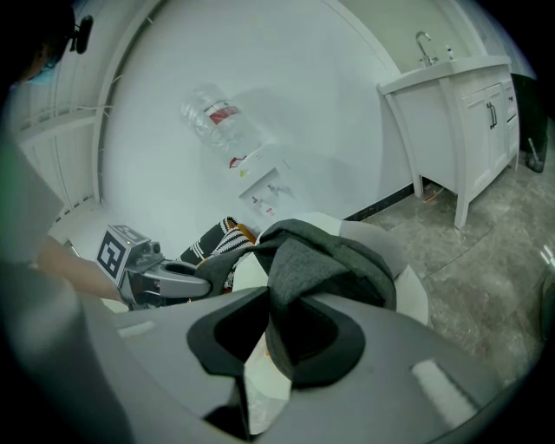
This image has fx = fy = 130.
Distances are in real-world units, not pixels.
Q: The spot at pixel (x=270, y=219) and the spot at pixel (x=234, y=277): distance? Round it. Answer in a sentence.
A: The spot at pixel (x=270, y=219) and the spot at pixel (x=234, y=277) sit about 40 cm from each other.
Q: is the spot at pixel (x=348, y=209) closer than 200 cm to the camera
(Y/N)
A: Y
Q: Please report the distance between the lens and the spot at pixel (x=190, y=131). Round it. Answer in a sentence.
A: The camera sees the spot at pixel (x=190, y=131) at a depth of 73 cm.
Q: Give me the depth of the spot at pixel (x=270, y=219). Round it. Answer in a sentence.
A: The spot at pixel (x=270, y=219) appears at a camera distance of 72 cm.
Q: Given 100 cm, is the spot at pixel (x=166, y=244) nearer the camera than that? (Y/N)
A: N
